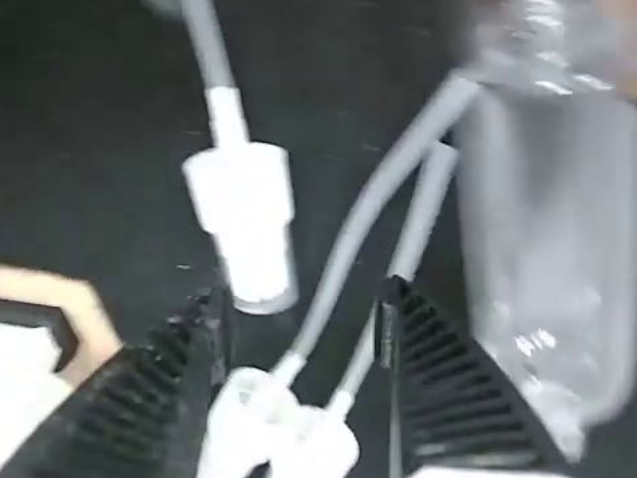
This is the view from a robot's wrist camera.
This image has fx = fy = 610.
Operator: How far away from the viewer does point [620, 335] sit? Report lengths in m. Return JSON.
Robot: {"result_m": 0.205}
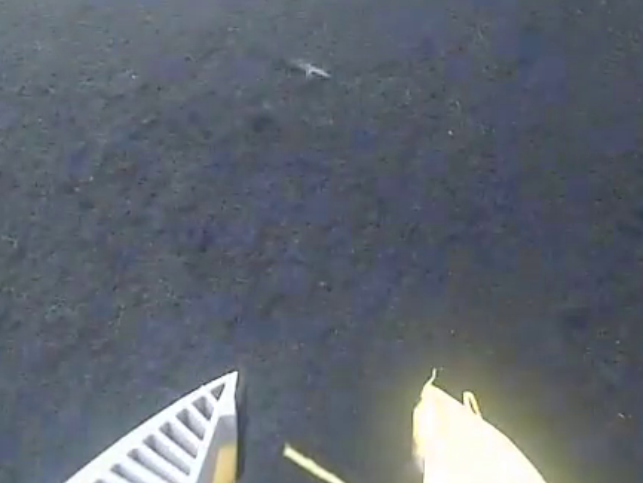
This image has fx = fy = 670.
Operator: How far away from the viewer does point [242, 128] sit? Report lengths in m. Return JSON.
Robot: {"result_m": 0.257}
